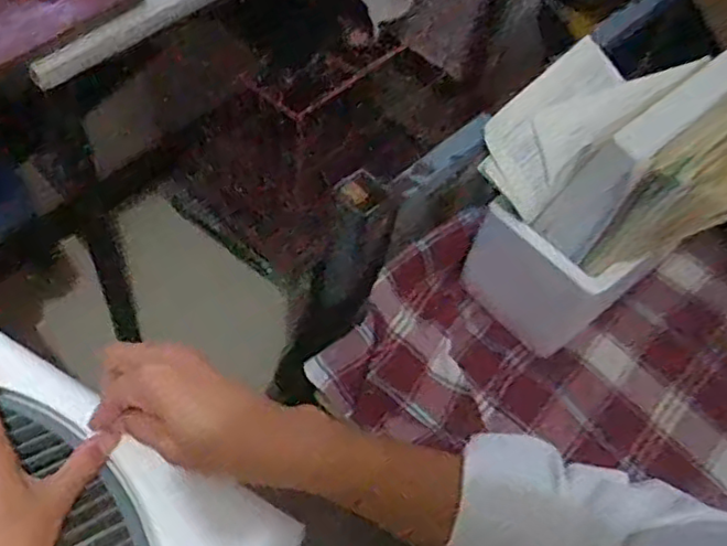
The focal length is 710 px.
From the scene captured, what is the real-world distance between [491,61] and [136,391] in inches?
48.17

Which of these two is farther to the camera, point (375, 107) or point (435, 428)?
point (375, 107)

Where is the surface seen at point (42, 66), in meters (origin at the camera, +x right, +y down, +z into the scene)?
(-0.326, -0.210, 0.692)

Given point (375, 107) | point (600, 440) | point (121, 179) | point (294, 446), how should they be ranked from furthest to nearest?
point (375, 107), point (121, 179), point (600, 440), point (294, 446)

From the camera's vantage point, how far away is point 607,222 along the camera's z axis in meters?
0.72

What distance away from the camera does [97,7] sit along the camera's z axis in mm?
732

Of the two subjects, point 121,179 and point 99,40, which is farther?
point 121,179

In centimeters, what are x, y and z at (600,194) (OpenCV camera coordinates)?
(22.1, -7.3, 70.0)

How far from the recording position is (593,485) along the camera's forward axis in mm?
432

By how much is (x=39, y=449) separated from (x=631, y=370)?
650 millimetres

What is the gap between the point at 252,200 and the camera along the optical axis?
123.7cm

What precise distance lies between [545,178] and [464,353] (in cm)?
22.7

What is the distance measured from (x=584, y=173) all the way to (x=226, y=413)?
1.410 ft

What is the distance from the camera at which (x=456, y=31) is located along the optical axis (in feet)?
4.81

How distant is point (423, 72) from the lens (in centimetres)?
147.1

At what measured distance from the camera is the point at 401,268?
839 millimetres

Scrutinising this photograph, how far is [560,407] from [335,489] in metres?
0.46

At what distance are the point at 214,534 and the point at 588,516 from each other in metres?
0.24

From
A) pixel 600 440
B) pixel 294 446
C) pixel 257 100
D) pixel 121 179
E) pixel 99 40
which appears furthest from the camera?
pixel 121 179

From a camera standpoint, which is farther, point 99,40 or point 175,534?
point 99,40

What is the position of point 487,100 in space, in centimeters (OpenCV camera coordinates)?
(24.8, -34.9, 149.2)

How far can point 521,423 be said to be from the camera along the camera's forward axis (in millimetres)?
814

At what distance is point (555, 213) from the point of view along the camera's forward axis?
0.76 m
